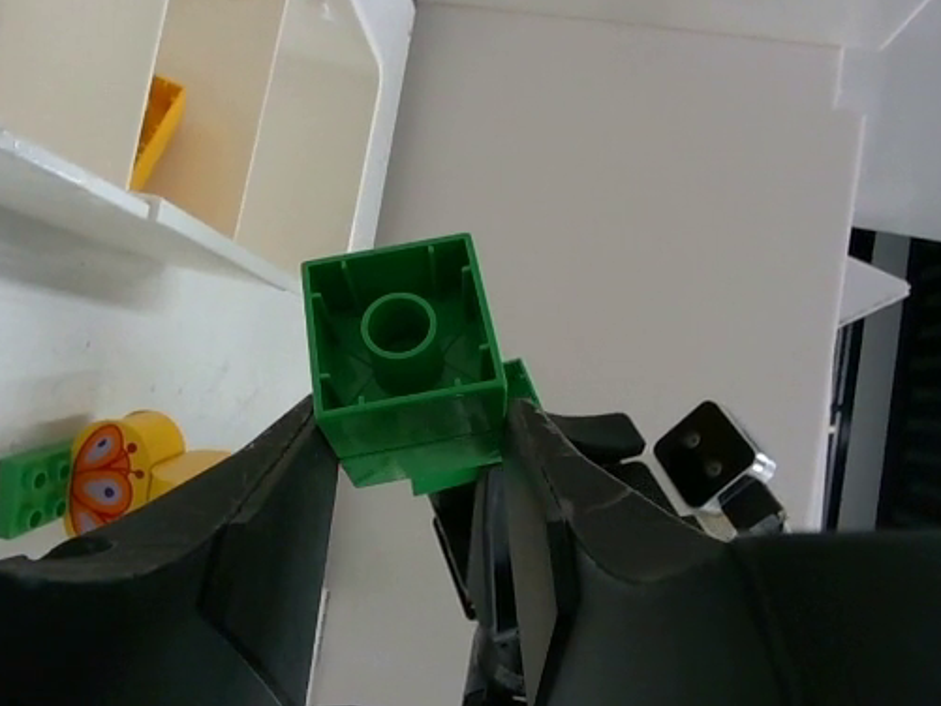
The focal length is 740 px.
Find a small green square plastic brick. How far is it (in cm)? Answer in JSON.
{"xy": [32, 481], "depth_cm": 29.0}
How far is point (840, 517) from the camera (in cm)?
383.4
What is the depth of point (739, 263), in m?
0.844
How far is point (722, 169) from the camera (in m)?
0.852
